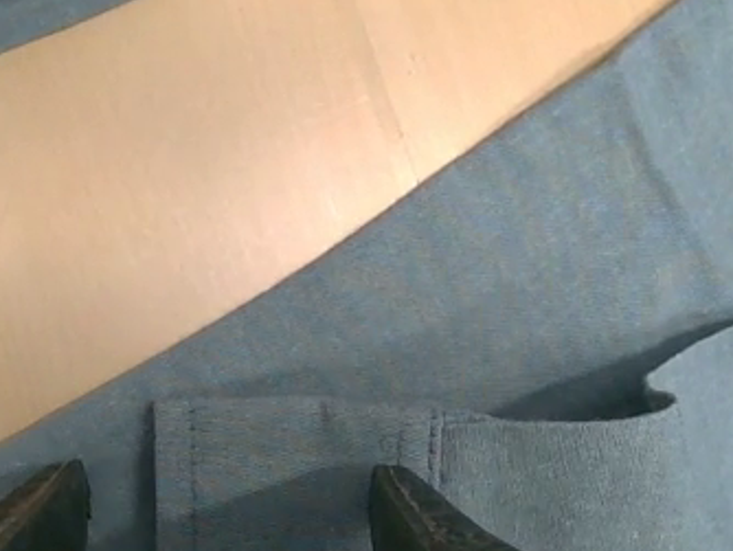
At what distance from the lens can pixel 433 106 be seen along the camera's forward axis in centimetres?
16.7

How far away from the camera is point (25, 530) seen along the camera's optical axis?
10.5 centimetres

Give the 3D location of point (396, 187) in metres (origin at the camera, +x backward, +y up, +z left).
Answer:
(-0.163, 0.016, -0.005)

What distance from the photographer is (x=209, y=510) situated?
0.473 ft

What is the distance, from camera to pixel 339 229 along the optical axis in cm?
15.8

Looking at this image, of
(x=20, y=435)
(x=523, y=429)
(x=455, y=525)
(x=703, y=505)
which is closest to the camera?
(x=455, y=525)

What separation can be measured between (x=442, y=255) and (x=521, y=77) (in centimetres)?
3.8

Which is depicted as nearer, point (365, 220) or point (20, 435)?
point (20, 435)

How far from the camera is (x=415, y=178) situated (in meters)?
0.165

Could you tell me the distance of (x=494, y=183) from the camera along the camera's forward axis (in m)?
0.170

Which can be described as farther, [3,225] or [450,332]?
[450,332]

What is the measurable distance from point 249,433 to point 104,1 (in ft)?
0.247

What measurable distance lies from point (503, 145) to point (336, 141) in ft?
0.109

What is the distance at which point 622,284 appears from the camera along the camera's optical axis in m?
0.180

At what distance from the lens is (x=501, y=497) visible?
6.21 inches

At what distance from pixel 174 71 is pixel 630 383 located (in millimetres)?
108

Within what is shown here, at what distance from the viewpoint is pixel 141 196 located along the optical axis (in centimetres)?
14.4

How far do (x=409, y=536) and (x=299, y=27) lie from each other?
9.2 cm

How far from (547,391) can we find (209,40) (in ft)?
0.300

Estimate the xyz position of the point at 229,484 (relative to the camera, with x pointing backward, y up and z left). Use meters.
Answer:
(-0.146, -0.036, 0.024)

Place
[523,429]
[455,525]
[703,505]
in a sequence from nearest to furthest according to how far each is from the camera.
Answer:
1. [455,525]
2. [523,429]
3. [703,505]

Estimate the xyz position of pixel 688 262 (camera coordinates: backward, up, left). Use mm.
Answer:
(-187, 2, -65)
